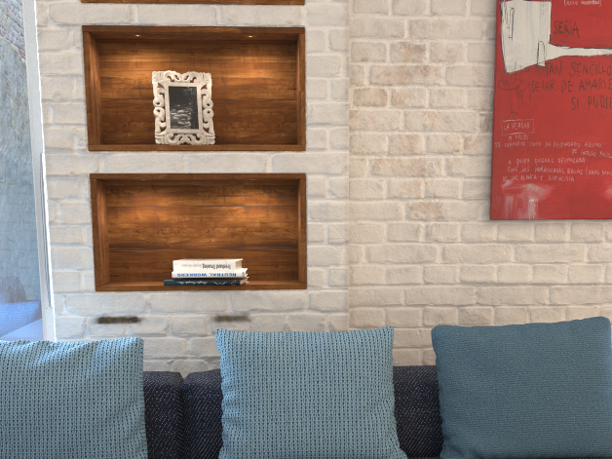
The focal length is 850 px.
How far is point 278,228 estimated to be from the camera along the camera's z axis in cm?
296

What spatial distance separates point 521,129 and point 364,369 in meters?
1.09

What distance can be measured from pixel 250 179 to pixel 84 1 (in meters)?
0.73

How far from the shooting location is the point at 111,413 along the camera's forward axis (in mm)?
2343

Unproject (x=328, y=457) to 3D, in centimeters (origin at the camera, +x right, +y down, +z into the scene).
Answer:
(6, 64, 232)

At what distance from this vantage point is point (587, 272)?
119 inches

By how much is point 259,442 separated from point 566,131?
1.53 m

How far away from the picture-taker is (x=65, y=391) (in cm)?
235

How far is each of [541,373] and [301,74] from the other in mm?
1187

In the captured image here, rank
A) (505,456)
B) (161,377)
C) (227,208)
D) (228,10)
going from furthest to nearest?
(227,208) → (228,10) → (161,377) → (505,456)

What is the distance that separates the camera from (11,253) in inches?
118

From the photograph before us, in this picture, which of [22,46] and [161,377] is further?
[22,46]

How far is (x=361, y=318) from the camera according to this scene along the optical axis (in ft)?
9.78

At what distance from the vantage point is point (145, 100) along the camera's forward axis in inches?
115

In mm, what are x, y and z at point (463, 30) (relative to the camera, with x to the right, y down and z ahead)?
(526, -651, 2992)

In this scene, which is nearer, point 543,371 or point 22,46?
point 543,371

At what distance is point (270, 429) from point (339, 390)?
224 mm

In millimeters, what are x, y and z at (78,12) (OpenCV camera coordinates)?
(-693, -649, 2745)

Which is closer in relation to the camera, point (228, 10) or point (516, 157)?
point (228, 10)

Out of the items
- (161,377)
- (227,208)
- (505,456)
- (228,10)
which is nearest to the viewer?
(505,456)

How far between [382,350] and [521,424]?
0.45m

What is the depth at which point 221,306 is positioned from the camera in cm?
278

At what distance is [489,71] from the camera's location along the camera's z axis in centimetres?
300
